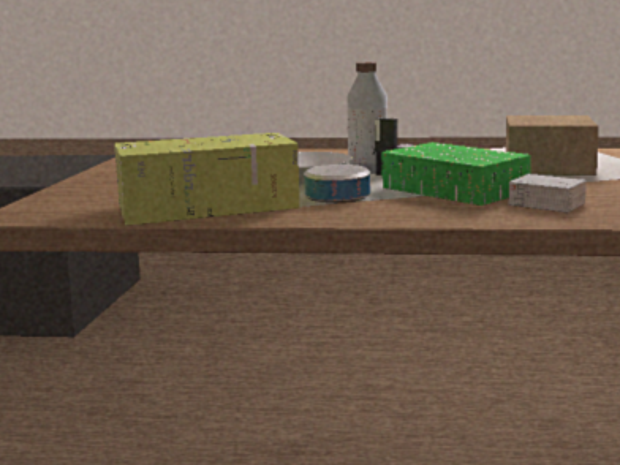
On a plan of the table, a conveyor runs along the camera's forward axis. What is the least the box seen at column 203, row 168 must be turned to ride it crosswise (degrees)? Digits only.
16
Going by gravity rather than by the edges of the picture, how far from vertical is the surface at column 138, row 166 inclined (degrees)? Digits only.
0
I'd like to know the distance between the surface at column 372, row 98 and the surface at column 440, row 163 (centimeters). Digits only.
20
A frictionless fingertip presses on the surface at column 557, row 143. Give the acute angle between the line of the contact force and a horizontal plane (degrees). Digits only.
0
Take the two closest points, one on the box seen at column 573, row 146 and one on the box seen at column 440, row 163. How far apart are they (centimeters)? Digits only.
8
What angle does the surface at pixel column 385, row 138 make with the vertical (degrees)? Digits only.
0
